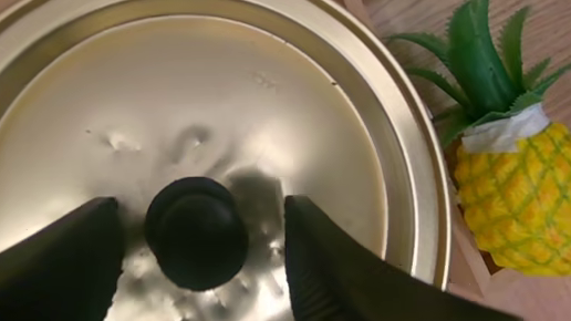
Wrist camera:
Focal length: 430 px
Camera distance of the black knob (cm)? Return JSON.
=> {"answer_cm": 10.6}
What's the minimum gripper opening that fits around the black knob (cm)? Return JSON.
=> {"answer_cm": 2.4}
